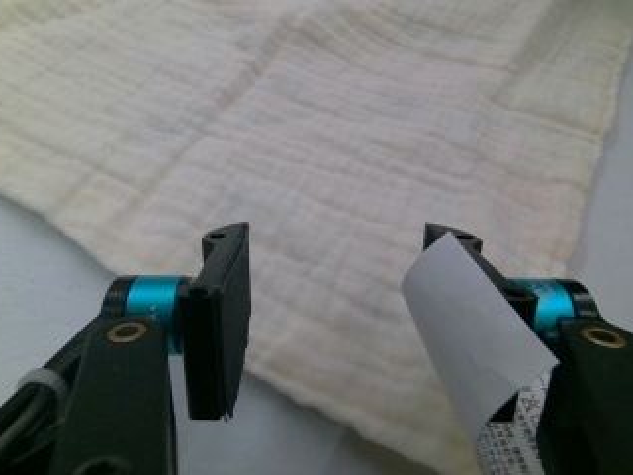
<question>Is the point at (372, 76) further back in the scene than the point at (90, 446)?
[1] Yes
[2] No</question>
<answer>[1]</answer>
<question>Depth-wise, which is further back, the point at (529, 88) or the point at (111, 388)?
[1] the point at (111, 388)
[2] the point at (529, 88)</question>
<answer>[2]</answer>
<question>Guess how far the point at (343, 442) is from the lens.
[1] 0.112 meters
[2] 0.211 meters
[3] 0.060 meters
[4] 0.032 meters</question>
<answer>[1]</answer>
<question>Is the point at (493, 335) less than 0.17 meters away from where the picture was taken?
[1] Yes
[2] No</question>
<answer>[1]</answer>
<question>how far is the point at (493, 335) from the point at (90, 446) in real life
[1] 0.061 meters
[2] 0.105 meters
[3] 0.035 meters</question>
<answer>[1]</answer>
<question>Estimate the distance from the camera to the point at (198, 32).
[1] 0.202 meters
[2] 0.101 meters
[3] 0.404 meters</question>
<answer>[1]</answer>
